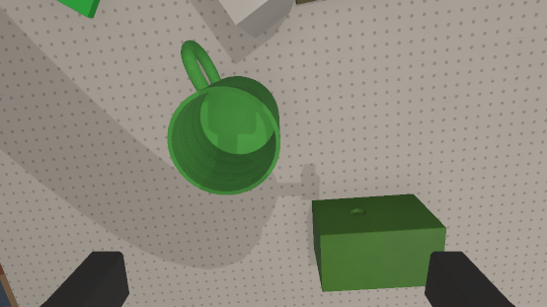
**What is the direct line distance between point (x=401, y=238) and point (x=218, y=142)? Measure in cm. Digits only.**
19

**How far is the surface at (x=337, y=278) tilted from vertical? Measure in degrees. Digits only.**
90

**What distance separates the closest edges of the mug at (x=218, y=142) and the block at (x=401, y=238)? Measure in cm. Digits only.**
8

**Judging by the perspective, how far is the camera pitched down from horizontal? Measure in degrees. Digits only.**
72

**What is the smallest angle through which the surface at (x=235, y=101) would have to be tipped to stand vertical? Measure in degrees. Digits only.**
90

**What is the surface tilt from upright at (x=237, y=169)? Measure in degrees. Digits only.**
0

